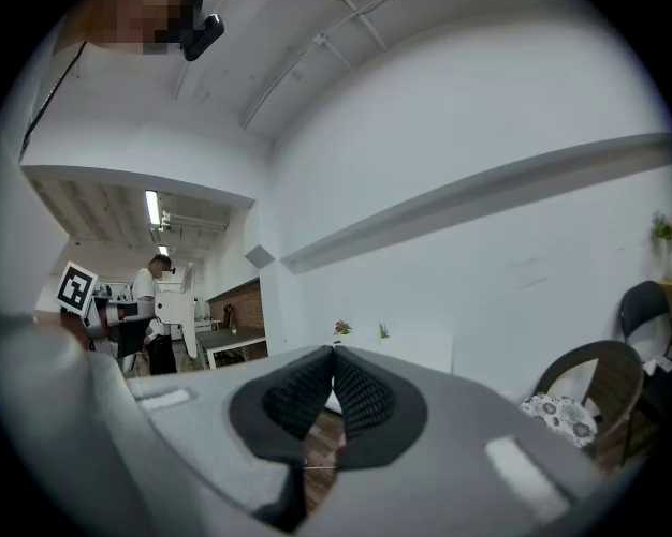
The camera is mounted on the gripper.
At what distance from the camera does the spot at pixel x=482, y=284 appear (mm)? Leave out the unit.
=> 633
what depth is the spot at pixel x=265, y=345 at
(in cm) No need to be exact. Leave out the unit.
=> 206
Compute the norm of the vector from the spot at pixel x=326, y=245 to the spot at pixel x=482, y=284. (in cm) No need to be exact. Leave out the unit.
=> 107
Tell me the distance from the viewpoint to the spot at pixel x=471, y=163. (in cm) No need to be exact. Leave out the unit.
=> 52
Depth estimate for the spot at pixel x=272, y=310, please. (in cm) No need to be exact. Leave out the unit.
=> 149
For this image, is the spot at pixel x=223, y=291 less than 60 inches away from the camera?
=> Nope.
